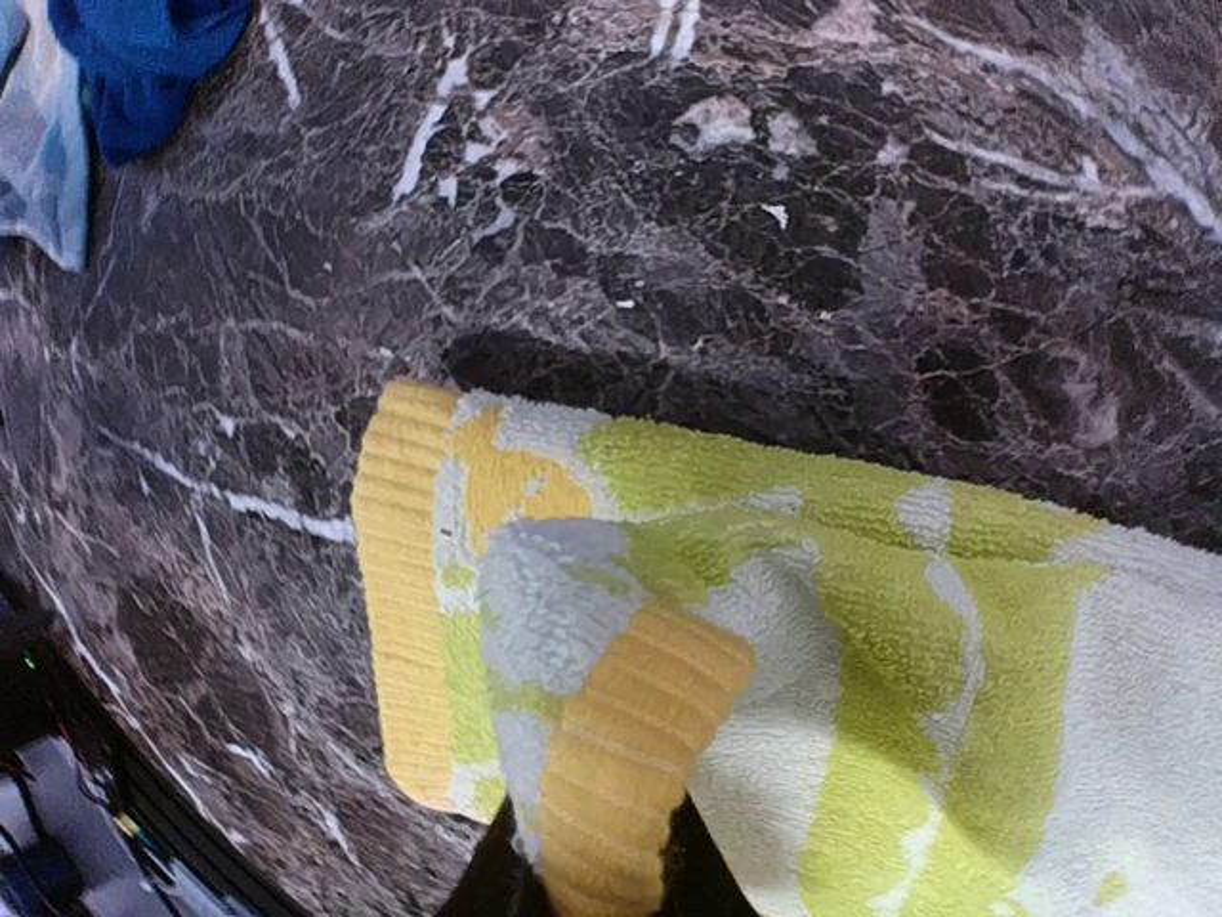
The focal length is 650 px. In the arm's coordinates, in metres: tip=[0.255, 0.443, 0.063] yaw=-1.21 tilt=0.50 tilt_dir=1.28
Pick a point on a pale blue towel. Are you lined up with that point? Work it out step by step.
Pale blue towel: pixel (48, 214)
Spot straight below the gripper: (684, 665)
Gap right in the picture ≈ -0.284 m
Gap up in the picture ≈ 0.146 m
Picture right, in the arm's axes = (cos(yaw), sin(yaw)) = (cos(-1.21), sin(-1.21)) = (0.353, -0.936)
Picture up, in the arm's axes = (-sin(yaw), cos(yaw)) = (0.936, 0.353)
Move = gap right × picture right + gap up × picture up = -0.284 × (0.353, -0.936) + 0.146 × (0.936, 0.353) = (0.036, 0.317) m
Target = tip + move = (0.255, 0.443) + (0.036, 0.317) = (0.291, 0.760) m
Distance to move = √(0.036² + 0.317²) = 0.319 m
Lined up (within 0.02 m)? 0.319 ≥ 0.02, so no
